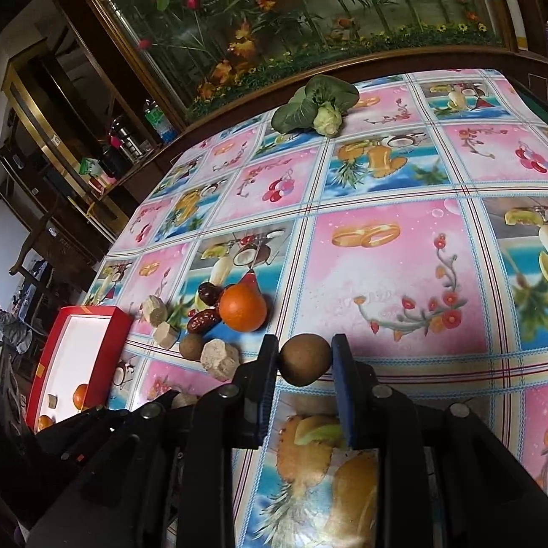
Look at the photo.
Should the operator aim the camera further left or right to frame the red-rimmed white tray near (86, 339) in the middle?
Left.

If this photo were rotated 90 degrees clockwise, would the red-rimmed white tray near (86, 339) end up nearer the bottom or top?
Top.

